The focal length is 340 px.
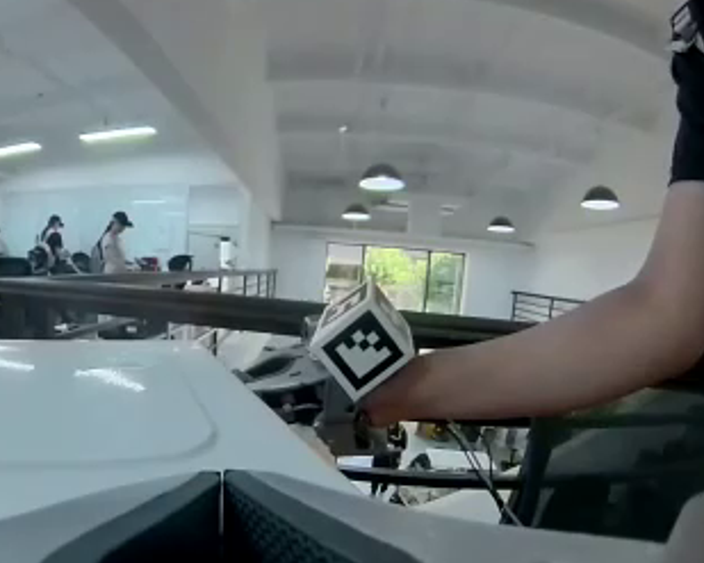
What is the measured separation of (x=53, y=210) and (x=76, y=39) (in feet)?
10.017

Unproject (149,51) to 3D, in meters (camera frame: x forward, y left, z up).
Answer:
(1.337, 0.912, 1.191)

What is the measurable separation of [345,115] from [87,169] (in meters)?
4.306

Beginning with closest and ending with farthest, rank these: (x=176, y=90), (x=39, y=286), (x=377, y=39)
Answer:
(x=39, y=286) → (x=176, y=90) → (x=377, y=39)

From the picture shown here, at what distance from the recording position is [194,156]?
481.4 centimetres

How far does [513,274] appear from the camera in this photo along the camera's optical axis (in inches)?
260.01

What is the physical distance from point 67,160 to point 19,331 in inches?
220.35

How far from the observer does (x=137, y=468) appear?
0.115 metres

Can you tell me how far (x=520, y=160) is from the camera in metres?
6.057

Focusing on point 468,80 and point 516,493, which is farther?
point 468,80

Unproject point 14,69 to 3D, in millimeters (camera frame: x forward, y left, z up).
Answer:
(2673, 4101, 3000)

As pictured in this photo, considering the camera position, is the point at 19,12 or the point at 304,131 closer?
the point at 19,12

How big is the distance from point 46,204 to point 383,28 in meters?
5.739

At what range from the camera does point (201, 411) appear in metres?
0.185

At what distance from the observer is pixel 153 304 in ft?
2.486

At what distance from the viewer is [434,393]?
0.323 metres

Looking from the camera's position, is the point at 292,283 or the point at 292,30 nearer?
the point at 292,30

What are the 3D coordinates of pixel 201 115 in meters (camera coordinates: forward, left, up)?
(2.193, 1.007, 1.234)

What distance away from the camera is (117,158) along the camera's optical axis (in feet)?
14.926

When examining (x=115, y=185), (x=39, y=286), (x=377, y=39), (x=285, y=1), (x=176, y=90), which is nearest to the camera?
(x=39, y=286)

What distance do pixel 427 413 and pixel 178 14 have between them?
86.57 inches

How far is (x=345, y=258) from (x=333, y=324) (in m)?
5.773

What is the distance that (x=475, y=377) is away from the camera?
325 mm
